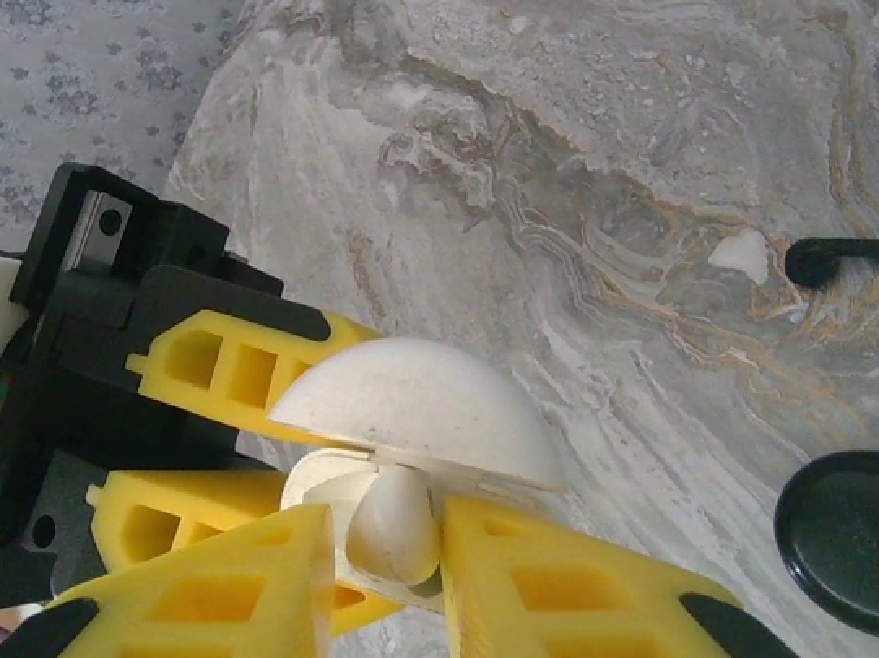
Does the gripper's pointing line miss the lid by more than 3 cm?
a. No
b. Yes
Answer:
a. No
in the photo, does the loose earbud have to go down or up to get to the lid?
a. down
b. up
Answer:
b. up
